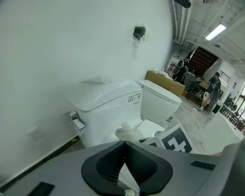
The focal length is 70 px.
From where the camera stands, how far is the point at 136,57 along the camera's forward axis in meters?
0.928

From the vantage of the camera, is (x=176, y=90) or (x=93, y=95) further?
(x=176, y=90)

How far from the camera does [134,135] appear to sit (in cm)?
24.1

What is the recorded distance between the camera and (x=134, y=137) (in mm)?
236

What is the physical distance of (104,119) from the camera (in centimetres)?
27.7

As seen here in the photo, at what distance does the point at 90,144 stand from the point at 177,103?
1.057m

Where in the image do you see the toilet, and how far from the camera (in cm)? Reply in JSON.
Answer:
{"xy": [110, 105], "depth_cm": 28.3}

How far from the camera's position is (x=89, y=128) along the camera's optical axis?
224mm

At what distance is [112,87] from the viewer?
280 mm

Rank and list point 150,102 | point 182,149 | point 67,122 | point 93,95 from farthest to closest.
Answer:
point 150,102
point 67,122
point 93,95
point 182,149

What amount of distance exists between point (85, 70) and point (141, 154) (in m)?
0.539

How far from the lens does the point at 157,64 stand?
202.0 cm

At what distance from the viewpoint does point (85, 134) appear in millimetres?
235

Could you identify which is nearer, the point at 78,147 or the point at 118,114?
the point at 118,114

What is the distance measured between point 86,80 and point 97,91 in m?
0.093

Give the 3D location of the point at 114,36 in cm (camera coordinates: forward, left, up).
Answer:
(50.8, 6.7, 49.3)

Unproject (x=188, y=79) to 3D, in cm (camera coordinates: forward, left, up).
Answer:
(303.6, -341.3, 100.4)

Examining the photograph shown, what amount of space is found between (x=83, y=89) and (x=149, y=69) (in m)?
1.640
